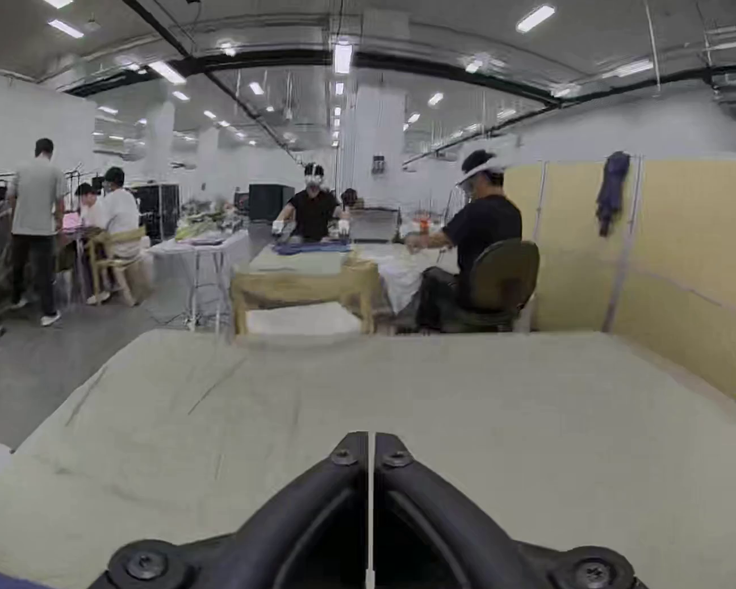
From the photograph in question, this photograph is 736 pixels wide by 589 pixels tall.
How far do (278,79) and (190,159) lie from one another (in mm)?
3009

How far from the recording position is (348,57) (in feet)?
14.399

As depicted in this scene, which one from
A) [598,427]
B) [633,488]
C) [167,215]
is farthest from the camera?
[167,215]

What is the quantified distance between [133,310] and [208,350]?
219.8 centimetres

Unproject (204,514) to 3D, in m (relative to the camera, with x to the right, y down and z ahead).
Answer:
(-0.260, 0.347, 0.391)

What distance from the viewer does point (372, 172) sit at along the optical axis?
621.1cm

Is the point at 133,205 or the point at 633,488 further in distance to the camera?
the point at 133,205

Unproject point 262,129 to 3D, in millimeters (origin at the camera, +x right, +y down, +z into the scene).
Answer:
(-2718, -4195, 7272)

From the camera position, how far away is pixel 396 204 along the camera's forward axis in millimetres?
6477

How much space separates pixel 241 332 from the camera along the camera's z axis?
110.7 cm

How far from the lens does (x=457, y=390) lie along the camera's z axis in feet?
2.603

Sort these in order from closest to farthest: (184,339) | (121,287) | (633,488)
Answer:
(633,488), (184,339), (121,287)

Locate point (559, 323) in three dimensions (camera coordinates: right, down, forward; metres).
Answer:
(1.378, 0.211, 2.060)

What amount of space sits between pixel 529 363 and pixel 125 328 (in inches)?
103.95

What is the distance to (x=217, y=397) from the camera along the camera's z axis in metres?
0.695

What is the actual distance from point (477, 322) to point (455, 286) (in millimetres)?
236

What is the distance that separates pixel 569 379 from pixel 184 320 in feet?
8.201

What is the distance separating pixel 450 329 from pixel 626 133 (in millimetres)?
7755

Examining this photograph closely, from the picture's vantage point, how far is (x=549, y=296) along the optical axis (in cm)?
219.7

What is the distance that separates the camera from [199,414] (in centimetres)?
62.7

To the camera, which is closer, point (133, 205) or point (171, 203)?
point (133, 205)

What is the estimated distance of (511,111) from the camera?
25.564 ft

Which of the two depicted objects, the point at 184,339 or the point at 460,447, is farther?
the point at 184,339
